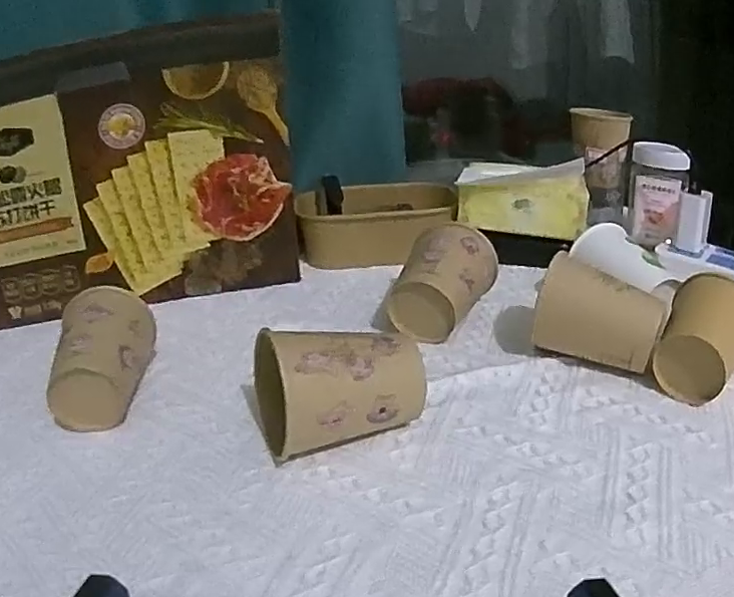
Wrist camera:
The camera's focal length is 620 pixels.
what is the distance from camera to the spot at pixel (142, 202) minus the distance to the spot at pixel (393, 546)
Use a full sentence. In this image, the spot at pixel (142, 202) is behind the spot at pixel (393, 546) by roughly 25.2 centimeters.
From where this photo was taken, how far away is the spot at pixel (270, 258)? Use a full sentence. The distance between the lens and the spot at pixel (270, 258) is 57.1 centimeters.
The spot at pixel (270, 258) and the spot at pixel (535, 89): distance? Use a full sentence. As the crow flies, the spot at pixel (270, 258) to the spot at pixel (535, 89) is 87.5 centimeters.
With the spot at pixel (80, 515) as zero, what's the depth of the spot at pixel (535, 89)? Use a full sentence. Behind the spot at pixel (80, 515), at a greater camera distance, sits the spot at pixel (535, 89), by 91.4 centimeters.
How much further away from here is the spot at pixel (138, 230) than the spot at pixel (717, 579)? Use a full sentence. The offset in depth of the spot at pixel (138, 230) relative to the spot at pixel (717, 579) is 29.9 centimeters.
